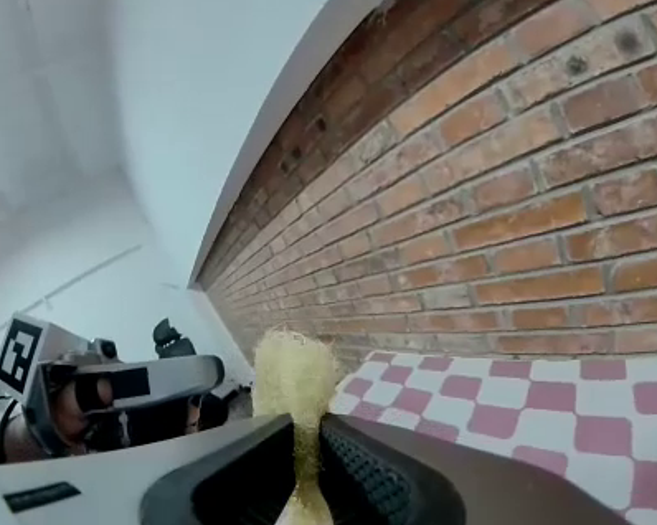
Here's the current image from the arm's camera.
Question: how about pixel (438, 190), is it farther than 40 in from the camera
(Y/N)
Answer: N

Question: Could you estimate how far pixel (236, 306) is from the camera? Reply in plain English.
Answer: Its depth is about 70.5 in.

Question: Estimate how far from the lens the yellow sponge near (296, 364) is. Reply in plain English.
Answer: 4.0 in from the camera.

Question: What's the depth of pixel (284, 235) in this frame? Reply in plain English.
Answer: Estimated at 34.2 in.

